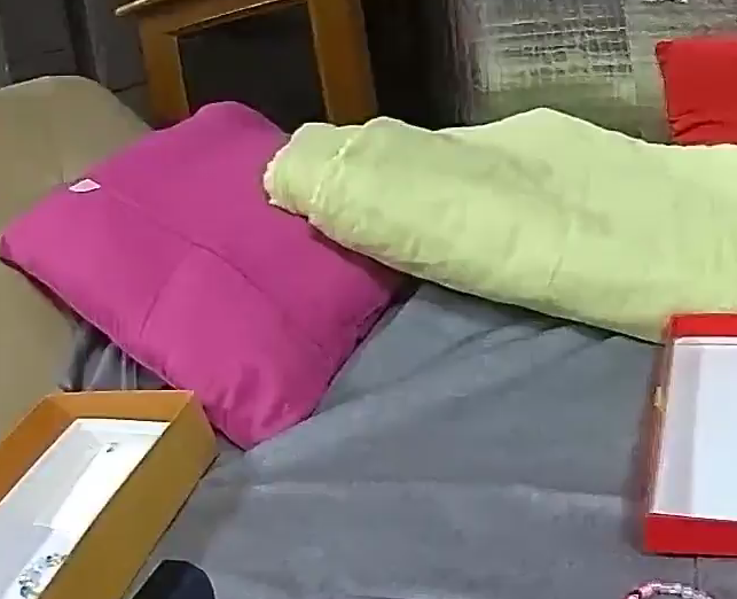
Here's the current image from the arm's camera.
[request] From the camera's point of view, which is nearer: the spot at <167, 135> or the spot at <491, 254>? Answer in a sentence.
[reply] Pretty sure it's the spot at <491, 254>.
[request] 20 cm: is the spot at <651, 593> farther than that from the camera?
[reply] yep
[request] For this image, determine the depth of the spot at <271, 192>. [centimetres] Tell me briefly.
[reply] 68.7 cm, roughly.
